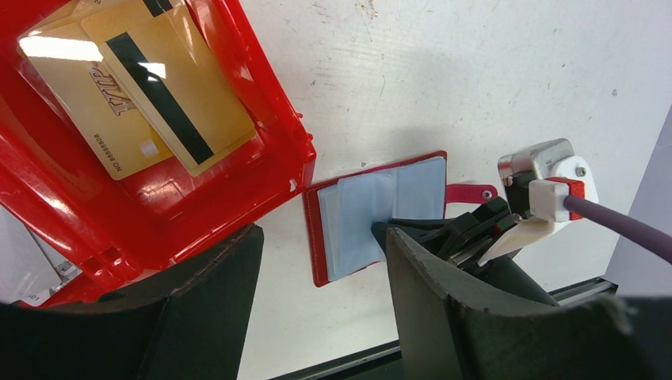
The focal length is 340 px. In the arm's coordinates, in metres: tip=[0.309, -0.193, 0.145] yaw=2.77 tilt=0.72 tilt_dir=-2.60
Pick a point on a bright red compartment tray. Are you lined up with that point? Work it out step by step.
Bright red compartment tray: at (85, 218)
Going straight down, the gripper lands at: (246, 165)
Gap right in the image ≈ -0.093 m
Gap up in the image ≈ 0.005 m (as if seen from straight overhead; perspective puts the point's pixel below the landing spot)
Image right, in the arm's axes = (cos(yaw), sin(yaw)) = (cos(2.77), sin(2.77)) = (-0.932, 0.363)
Image up, in the arm's axes = (-sin(yaw), cos(yaw)) = (-0.363, -0.932)
Move = gap right × image right + gap up × image up = -0.093 × (-0.932, 0.363) + 0.005 × (-0.363, -0.932) = (0.085, -0.038) m
New position = tip + move = (0.309, -0.193) + (0.085, -0.038) = (0.394, -0.231) m
Length of the move = √(0.085² + (-0.038)²) = 0.093 m
Lined up (within 0.02 m)? 0.093 ≥ 0.02, so no
